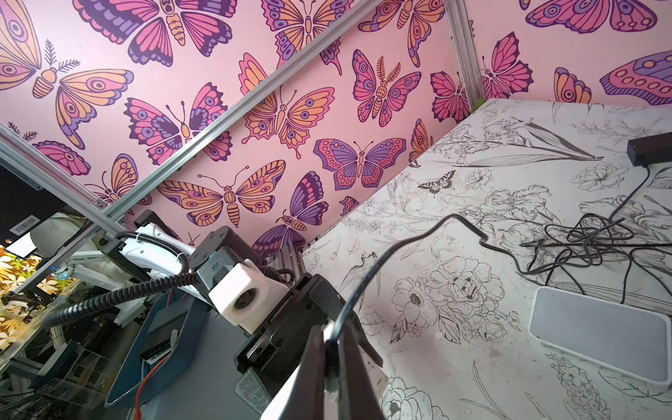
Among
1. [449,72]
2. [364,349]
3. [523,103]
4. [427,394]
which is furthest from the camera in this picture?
[449,72]

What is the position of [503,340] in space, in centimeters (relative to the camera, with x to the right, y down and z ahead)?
(23.2, 17.0, 31.5)

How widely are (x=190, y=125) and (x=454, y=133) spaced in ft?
2.313

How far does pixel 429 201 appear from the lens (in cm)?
55.5

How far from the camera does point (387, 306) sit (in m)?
0.439

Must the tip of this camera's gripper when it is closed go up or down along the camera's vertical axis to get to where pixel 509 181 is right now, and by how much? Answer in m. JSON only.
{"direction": "up", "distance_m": 0.093}

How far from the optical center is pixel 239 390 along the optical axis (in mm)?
191

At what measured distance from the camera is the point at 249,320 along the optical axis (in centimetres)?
21.1

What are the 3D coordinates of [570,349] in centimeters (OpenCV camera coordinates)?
(26.5, 15.0, 26.0)

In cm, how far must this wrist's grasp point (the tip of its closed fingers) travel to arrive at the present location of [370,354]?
13.2

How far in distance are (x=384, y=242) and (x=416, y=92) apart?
437 mm

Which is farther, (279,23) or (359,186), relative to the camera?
(359,186)

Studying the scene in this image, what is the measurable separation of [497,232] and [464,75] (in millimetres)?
516

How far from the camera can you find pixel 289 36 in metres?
0.564

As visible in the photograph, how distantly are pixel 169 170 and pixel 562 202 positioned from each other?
31.67 inches

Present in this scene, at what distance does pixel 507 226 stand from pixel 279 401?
0.440m

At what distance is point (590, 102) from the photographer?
0.501 metres

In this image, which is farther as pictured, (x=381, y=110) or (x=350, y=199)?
(x=350, y=199)

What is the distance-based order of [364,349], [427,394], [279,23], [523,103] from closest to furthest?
[364,349] < [427,394] < [279,23] < [523,103]

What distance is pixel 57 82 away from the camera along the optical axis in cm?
49.0

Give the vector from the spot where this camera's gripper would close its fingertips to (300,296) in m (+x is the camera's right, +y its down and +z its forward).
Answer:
(-0.028, 0.033, 0.135)

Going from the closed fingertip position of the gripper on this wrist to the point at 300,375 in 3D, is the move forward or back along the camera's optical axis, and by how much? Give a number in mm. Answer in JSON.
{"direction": "back", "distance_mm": 26}

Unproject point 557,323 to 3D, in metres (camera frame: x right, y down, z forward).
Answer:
(0.270, 0.132, 0.281)

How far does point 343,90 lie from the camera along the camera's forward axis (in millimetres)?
640

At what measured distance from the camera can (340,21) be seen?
55.8cm

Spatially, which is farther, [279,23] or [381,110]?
[381,110]

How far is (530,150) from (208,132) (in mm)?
719
